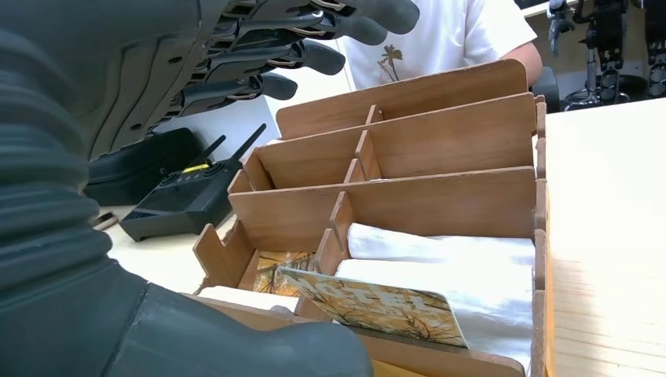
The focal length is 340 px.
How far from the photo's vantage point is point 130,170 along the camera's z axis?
0.691 m

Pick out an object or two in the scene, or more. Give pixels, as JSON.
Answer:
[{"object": "key card", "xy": [377, 305]}]
